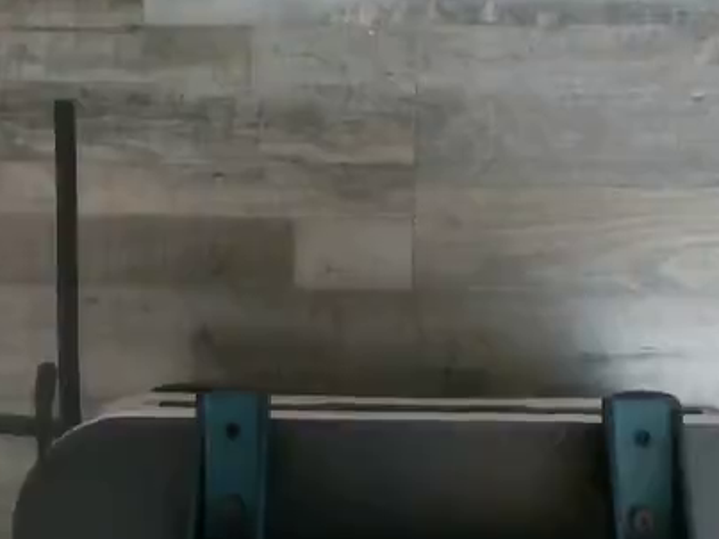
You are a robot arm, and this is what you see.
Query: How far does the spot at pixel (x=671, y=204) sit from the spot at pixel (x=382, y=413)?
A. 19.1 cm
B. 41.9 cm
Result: B
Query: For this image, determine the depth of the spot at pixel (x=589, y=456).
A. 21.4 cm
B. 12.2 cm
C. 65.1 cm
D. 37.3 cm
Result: C
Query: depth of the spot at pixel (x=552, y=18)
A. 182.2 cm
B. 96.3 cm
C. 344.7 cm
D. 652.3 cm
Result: B
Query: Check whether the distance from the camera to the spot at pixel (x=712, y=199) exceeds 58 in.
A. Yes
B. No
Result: B
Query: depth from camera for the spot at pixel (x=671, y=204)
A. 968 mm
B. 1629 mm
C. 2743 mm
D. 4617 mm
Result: A
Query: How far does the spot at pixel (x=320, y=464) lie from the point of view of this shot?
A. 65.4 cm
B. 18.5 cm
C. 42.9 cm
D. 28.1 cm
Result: A
